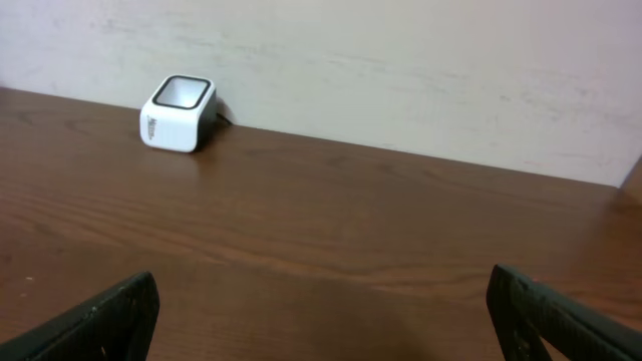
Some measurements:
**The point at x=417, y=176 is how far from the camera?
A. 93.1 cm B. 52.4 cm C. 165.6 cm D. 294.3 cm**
B

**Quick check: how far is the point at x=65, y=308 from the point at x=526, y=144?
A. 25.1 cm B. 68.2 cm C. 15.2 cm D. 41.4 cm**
B

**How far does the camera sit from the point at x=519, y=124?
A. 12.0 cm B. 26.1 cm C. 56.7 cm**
C

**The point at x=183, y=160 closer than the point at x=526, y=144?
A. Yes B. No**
A

